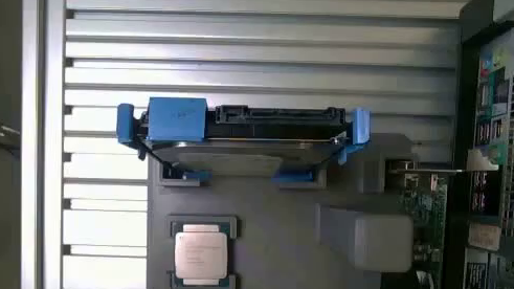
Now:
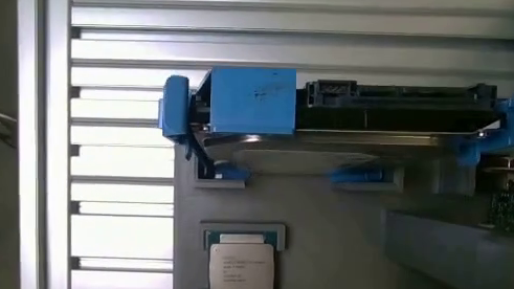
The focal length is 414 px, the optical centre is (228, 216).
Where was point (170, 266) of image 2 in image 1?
[145, 252]
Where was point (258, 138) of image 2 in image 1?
[185, 144]
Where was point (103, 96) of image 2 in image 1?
[91, 113]
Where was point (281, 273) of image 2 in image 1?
[235, 258]
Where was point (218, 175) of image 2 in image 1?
[184, 176]
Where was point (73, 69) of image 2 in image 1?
[67, 91]
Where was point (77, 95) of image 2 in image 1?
[70, 112]
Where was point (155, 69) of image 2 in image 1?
[135, 91]
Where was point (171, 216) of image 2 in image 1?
[146, 210]
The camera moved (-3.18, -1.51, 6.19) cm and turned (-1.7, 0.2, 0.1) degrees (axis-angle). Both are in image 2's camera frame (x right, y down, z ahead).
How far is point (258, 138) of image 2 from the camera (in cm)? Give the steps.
Same point in image 1: (185, 144)
Lens distortion: small
With the camera's turn undone = (185, 144) rotated by (1.7, -0.2, -0.1) degrees = (183, 131)
Disparity in x = 183 - 258 = -75 px
Pixels from centre = 183 - 228 = -45 px
Depth = (focal length · move right - pixels from centre · move ahead) / disparity = (414 · (-3.18) - (-45) · 6.19) / (-75) = (-1316.52 - (-278.55)) / (-75) = -1037.97 / (-75) = 13.8 cm
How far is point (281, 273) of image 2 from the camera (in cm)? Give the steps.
Same point in image 1: (235, 258)
Lens distortion: small
With the camera's turn undone = (235, 258) rotated by (1.7, -0.2, -0.1) degrees = (234, 246)
Disparity in x = 234 - 281 = -47 px
Pixels from centre = 234 - 228 = 6 px
Depth = (focal length · move right - pixels from centre · move ahead) / disparity = (414 · (-3.18) - 6 · 6.19) / (-47) = (-1316.52 - 37.14) / (-47) = -1353.66 / (-47) = 28.8 cm
